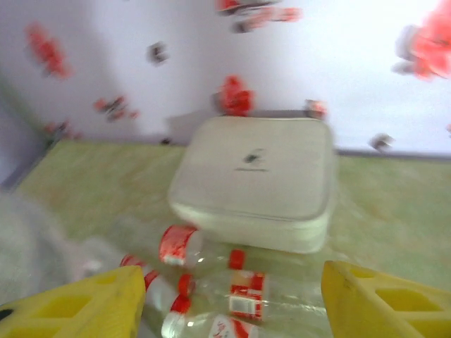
Distance from the claw tips to the red-and-white label at pixel column 176, row 236 is estimated at 14 in.
